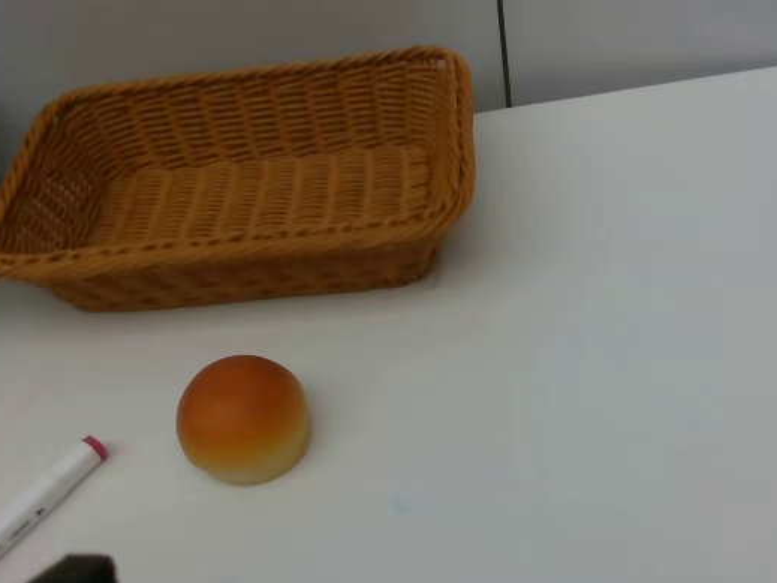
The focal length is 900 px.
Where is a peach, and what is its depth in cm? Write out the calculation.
Location: (243, 420)
Edge pixels: (177, 420), (310, 420)
Apparent span = 310 - 177 = 133 px
True span ≈ 6.6 cm
Depth = focal length * true span / apparent span = 900 * 6.6 / 133 = 44.7 cm
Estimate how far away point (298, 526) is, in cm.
44.3
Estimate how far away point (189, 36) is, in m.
0.62
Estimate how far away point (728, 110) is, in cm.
61.3
